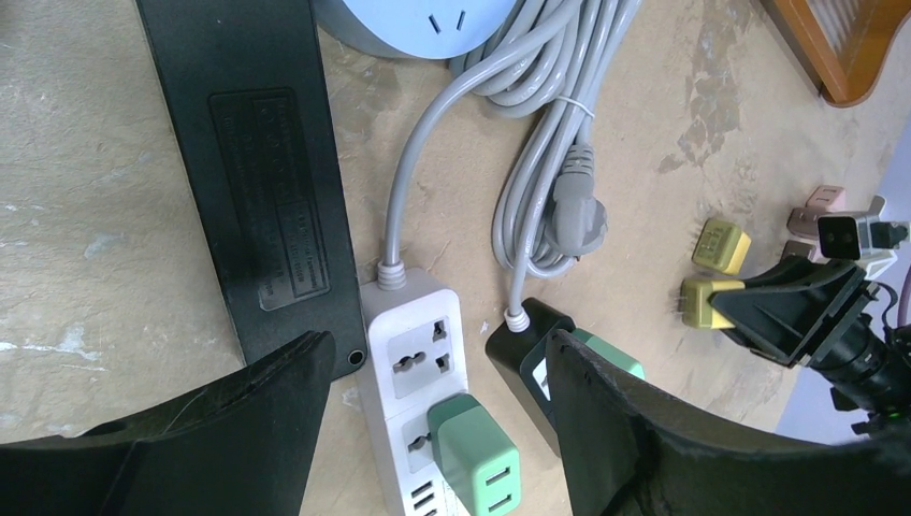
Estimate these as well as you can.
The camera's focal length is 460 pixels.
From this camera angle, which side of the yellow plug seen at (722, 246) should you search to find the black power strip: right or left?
left
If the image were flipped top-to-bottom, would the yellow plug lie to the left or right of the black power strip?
right
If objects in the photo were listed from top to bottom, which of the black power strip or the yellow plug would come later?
the yellow plug
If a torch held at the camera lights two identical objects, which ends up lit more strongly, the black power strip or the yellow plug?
the black power strip
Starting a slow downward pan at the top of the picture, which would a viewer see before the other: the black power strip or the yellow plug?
the black power strip
